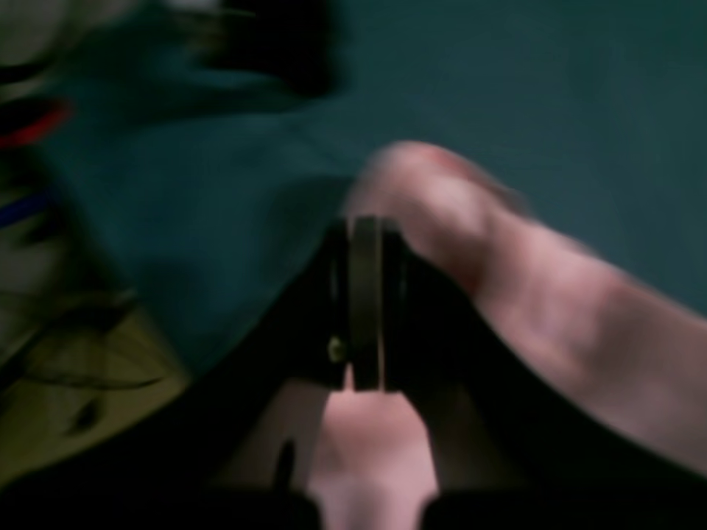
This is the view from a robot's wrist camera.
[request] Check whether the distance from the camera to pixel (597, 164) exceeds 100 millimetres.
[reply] yes
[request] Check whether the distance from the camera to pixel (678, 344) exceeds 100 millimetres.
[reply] yes
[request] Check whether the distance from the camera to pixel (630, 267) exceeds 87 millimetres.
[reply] yes
